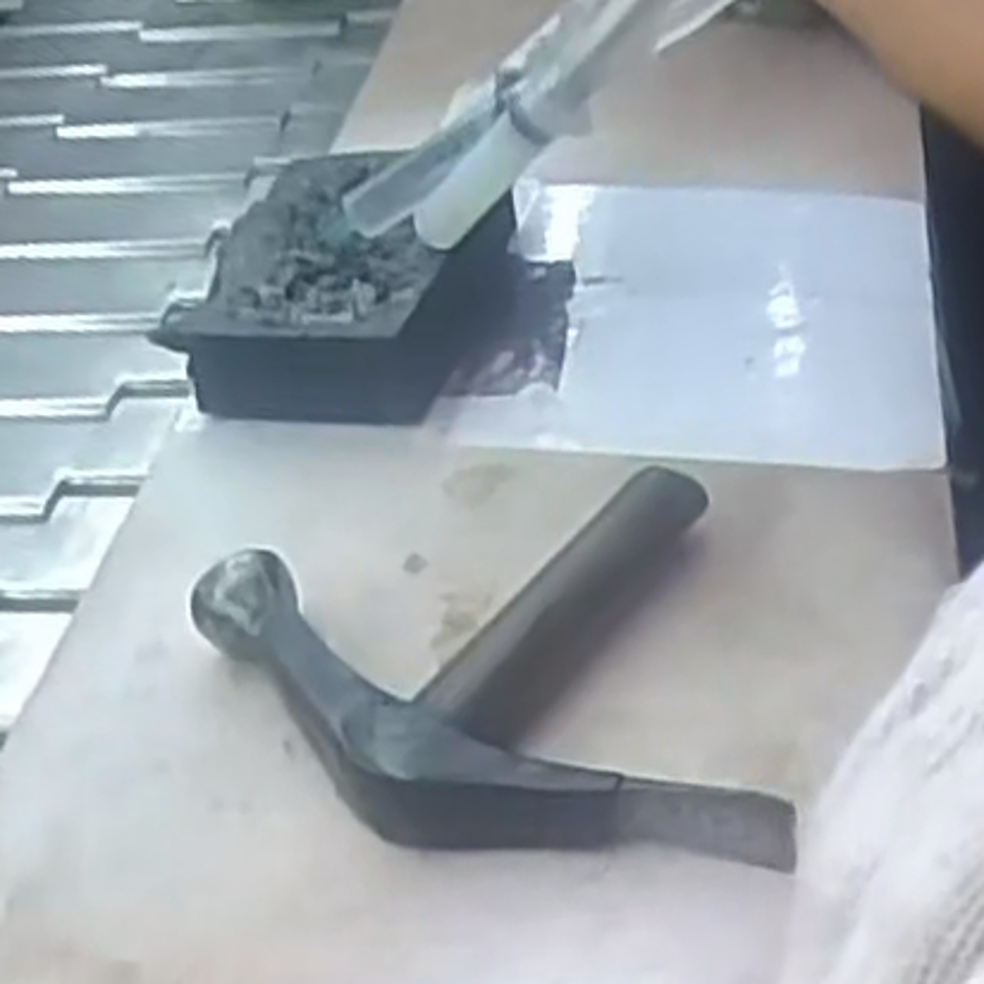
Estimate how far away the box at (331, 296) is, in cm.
53.7
